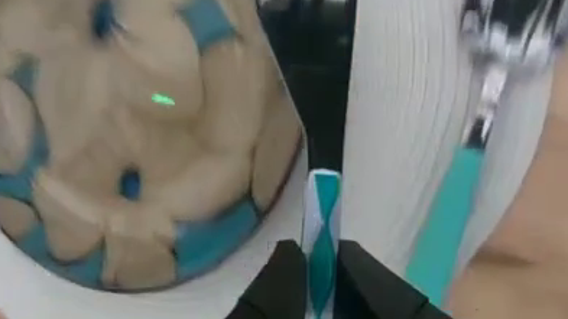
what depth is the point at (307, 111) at ~9.9 cm.
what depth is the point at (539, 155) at ~18.0 cm.
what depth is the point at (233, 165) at ~20.6 cm.
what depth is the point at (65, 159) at ~24.1 cm.
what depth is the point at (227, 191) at ~20.6 cm.
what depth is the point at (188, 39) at ~20.8 cm.
